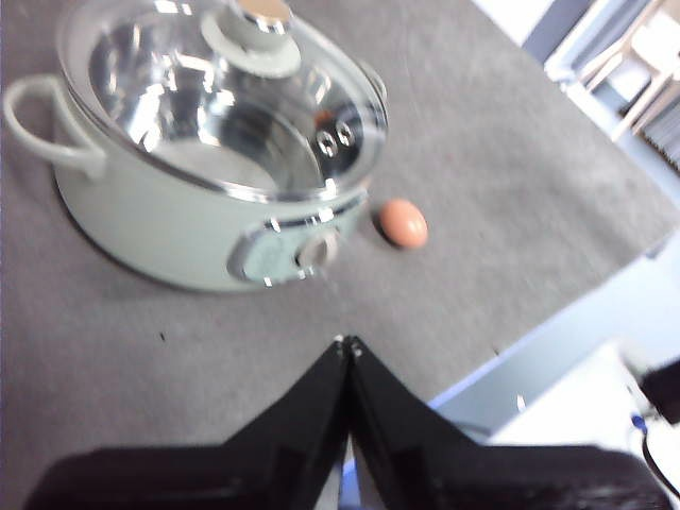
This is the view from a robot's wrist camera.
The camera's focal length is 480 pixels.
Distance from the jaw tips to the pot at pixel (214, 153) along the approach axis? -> 36.6cm
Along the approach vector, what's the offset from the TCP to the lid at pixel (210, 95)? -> 35.2cm
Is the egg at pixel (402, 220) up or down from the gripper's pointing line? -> down
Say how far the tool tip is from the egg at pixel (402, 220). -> 39.7cm
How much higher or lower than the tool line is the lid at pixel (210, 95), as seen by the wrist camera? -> up 5.4cm
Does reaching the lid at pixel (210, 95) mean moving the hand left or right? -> left
